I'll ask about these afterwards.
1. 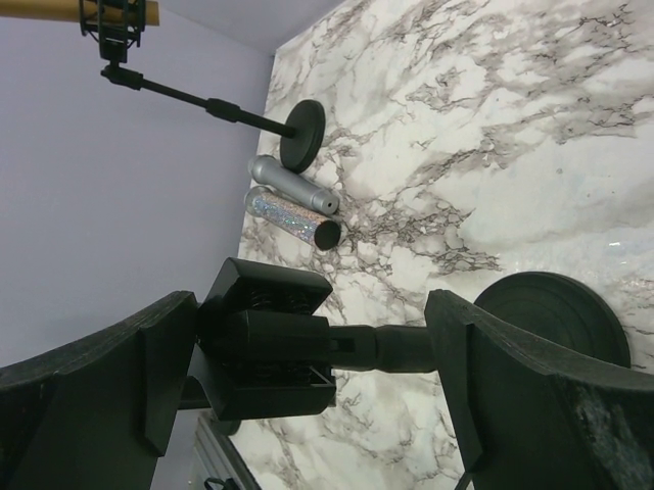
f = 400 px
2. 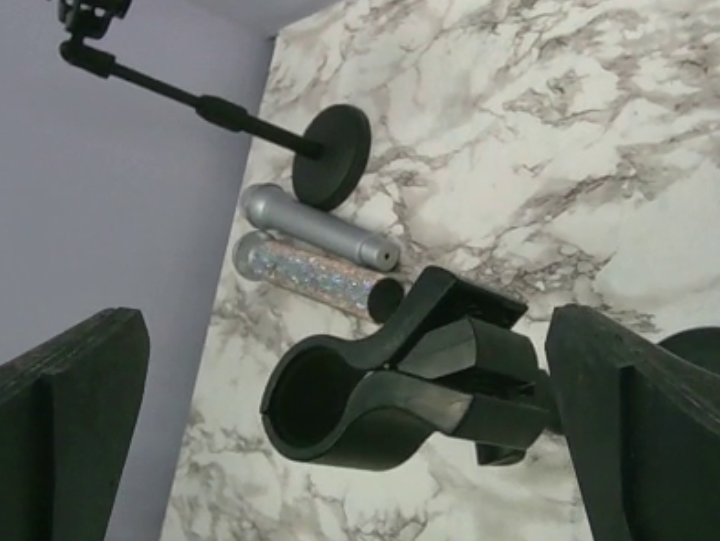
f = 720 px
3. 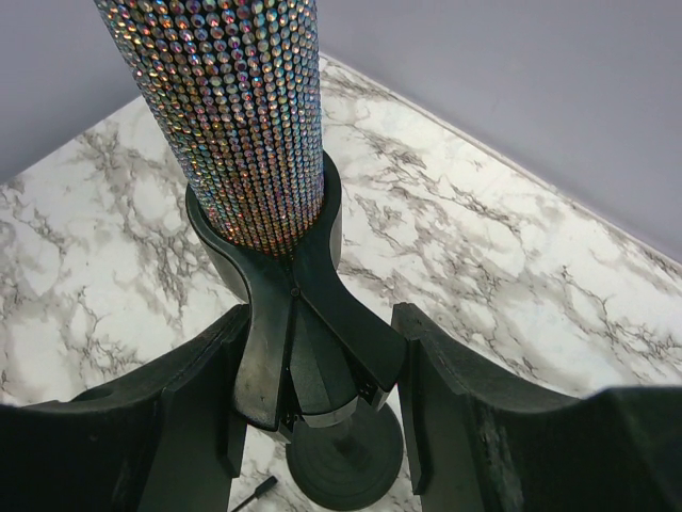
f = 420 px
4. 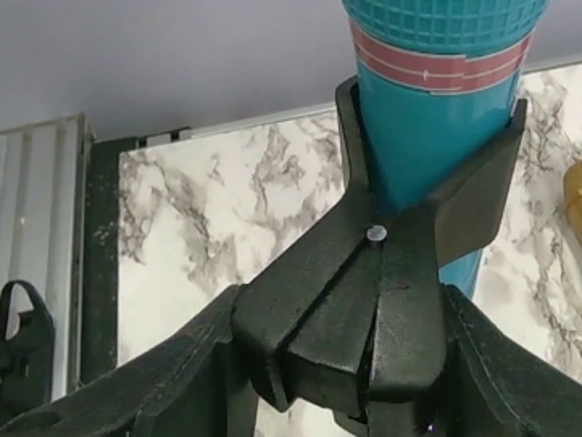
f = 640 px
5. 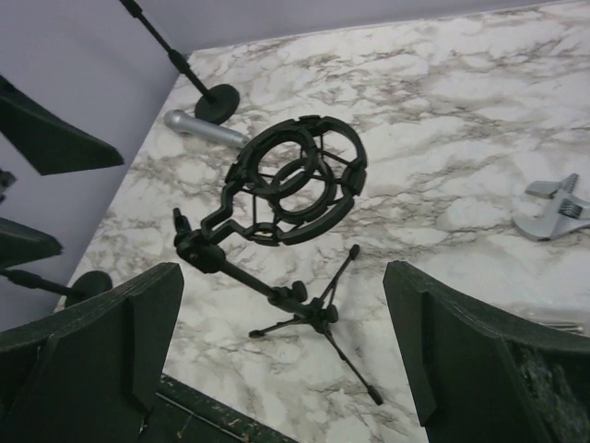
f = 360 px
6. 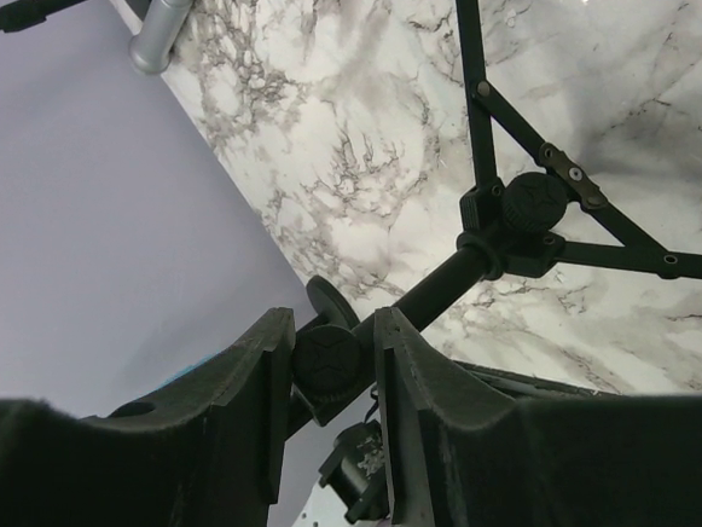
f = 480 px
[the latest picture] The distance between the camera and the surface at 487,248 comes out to 6.9 in.
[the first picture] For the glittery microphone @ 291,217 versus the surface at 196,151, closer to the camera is the glittery microphone @ 291,217.
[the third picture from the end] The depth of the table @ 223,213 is 20.3 in.
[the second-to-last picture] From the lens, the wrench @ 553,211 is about 16.4 in away.
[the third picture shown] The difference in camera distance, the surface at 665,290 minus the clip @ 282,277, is 12.8 in.
